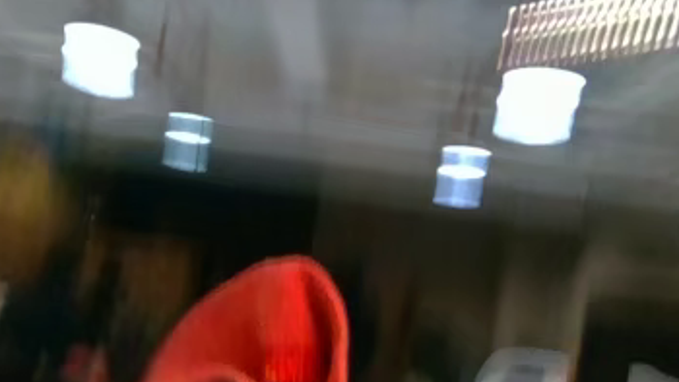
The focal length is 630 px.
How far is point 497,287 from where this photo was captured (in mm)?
3243

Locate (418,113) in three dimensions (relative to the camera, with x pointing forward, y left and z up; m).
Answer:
(3.184, -0.383, 0.382)

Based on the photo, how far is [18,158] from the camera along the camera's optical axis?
3.264m

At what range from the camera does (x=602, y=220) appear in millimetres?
3216

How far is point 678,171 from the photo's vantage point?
10.517 feet

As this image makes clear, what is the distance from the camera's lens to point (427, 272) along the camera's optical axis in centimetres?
330.3

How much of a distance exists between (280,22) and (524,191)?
4.902 ft

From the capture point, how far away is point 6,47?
2978mm

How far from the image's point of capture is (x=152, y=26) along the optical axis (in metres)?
2.825

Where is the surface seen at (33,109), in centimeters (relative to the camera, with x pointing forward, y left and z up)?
(321.8, 161.1, 43.0)

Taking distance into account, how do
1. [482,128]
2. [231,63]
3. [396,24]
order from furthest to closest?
[482,128] → [231,63] → [396,24]

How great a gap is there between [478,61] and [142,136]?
1.727 meters

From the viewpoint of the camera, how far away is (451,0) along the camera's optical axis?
101.35 inches

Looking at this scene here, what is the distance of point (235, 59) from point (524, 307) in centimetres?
187.5

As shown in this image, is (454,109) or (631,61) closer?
(631,61)

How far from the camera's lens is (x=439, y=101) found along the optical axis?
3.128 metres

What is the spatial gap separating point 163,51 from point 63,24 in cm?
47.2

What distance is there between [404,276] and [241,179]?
1002 millimetres

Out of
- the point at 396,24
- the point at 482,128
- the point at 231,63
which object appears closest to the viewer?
the point at 396,24

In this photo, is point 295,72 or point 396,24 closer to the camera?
point 396,24

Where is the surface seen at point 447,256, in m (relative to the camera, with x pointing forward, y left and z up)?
(3.294, -0.549, -0.343)

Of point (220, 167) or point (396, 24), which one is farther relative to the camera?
point (220, 167)

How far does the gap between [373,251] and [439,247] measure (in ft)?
1.116
